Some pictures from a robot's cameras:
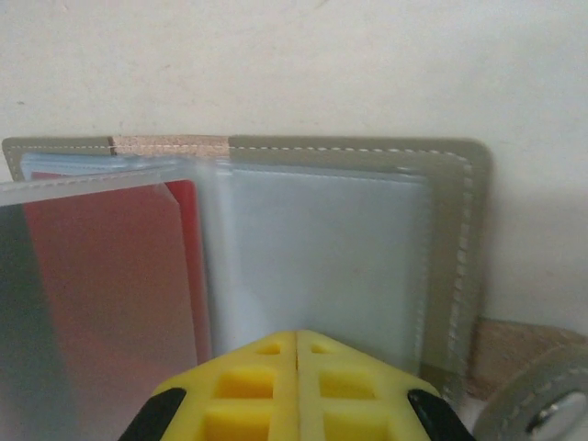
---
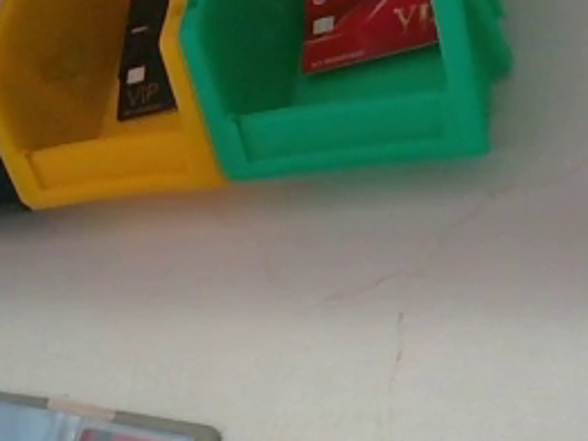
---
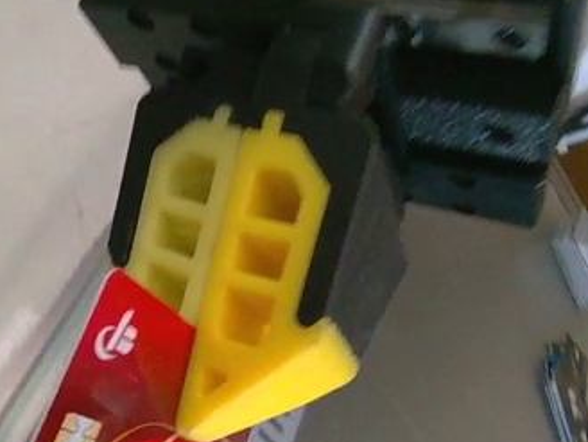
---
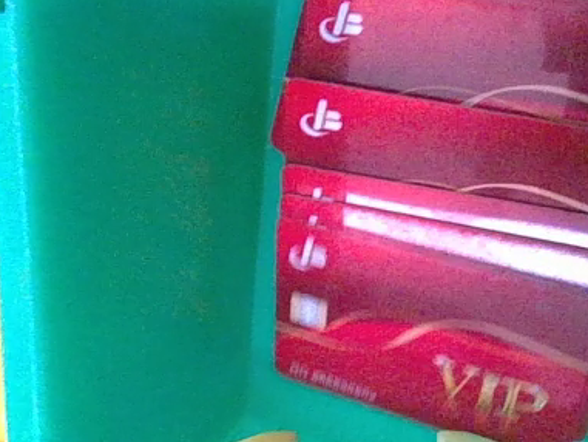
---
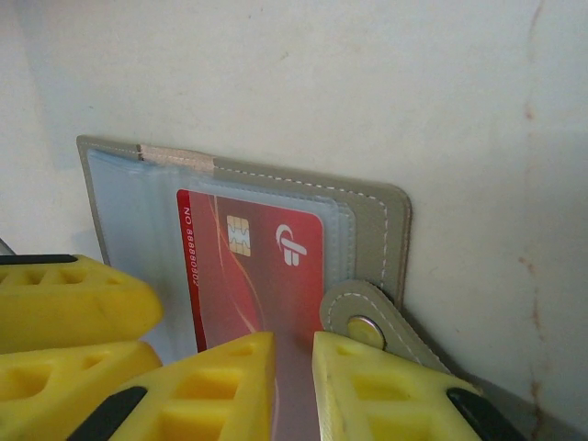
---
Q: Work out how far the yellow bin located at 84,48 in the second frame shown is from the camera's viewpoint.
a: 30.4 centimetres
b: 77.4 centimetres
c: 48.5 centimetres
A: c
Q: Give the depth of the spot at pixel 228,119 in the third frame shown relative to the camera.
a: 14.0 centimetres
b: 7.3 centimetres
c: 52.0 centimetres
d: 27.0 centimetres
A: a
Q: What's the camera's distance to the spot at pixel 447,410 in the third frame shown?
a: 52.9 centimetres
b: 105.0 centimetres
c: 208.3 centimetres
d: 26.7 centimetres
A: a
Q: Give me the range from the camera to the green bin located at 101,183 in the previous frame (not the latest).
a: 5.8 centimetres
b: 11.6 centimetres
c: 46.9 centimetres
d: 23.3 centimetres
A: b
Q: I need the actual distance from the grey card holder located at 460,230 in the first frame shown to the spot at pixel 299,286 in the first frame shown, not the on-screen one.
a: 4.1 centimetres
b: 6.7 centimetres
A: a
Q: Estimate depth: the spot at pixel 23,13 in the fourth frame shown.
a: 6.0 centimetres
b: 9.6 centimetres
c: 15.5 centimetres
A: b
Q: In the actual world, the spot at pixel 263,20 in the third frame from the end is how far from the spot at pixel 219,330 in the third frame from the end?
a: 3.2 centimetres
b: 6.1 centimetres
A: b
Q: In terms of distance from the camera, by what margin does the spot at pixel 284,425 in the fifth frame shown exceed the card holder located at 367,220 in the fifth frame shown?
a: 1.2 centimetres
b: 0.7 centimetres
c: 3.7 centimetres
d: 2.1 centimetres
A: c
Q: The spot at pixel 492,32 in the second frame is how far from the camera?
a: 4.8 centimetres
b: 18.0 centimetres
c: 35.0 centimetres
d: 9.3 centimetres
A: c
